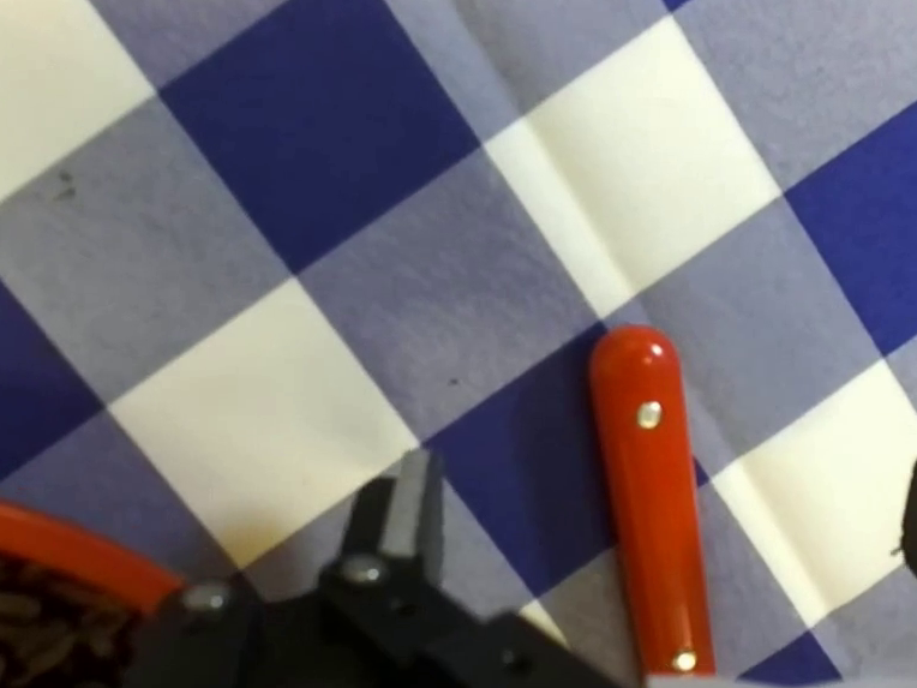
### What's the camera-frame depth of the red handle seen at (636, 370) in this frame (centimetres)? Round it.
It's 17 centimetres away.

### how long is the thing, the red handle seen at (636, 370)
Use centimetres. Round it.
About 7 centimetres, I think.

